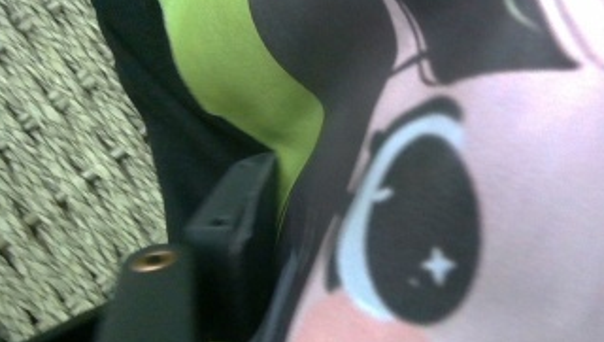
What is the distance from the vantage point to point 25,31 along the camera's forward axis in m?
0.125

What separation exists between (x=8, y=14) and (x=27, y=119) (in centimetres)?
3.2

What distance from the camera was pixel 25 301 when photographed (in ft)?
0.392

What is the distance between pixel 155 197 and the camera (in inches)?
4.50

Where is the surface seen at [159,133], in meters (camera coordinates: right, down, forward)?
(-0.036, -0.010, 0.108)

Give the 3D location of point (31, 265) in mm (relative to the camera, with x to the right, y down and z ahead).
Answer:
(-74, 26, 120)

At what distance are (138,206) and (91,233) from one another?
0.015 meters

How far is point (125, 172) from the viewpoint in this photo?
0.394ft

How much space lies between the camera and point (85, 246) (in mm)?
119

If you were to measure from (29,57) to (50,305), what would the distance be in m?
0.070

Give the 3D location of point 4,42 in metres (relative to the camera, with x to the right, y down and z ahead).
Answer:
(-0.085, -0.037, 0.125)

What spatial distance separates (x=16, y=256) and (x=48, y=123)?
37 mm

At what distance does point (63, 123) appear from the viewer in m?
0.122

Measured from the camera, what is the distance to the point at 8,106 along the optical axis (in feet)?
0.406

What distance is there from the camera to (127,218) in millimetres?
119

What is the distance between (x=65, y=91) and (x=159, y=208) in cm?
4.5

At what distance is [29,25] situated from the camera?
0.411 feet
